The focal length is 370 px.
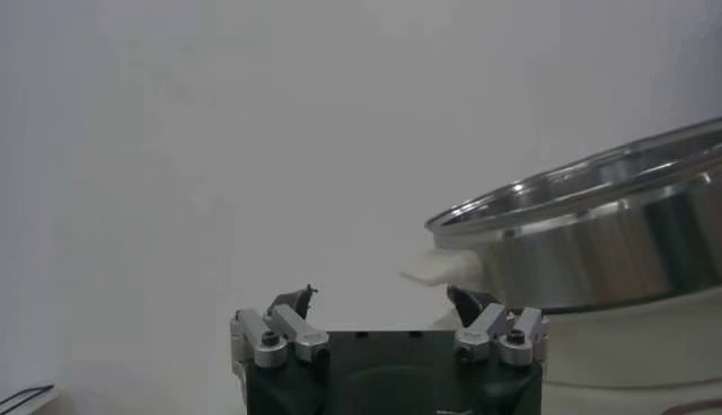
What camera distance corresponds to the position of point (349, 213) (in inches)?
24.31

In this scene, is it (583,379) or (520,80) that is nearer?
(583,379)

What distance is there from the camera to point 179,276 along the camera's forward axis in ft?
1.90

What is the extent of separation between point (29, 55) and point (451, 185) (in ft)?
2.21

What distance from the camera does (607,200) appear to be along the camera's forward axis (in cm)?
21.9

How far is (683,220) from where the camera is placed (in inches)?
8.17

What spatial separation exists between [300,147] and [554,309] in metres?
0.46

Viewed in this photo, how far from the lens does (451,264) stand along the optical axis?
0.28m

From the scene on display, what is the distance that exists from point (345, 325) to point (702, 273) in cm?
49.6

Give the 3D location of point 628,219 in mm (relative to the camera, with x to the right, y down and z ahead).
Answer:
(157, 6, 217)

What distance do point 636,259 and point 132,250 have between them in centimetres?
62.4

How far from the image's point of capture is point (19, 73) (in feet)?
1.75

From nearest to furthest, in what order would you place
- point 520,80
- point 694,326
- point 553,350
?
point 694,326
point 553,350
point 520,80

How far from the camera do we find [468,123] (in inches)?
25.63

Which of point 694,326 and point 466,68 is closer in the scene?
point 694,326

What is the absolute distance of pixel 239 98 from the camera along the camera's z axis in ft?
1.91

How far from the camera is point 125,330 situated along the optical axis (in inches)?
22.36

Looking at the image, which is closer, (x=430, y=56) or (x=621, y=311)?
(x=621, y=311)

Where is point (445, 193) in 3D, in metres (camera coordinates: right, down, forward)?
(0.143, -0.027, 0.645)

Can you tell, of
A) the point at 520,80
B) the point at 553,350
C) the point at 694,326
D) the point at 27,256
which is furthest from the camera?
the point at 520,80

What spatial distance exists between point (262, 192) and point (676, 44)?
848 millimetres

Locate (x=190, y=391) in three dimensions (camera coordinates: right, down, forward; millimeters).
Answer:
(-275, 291, 586)

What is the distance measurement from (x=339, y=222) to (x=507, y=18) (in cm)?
47.4
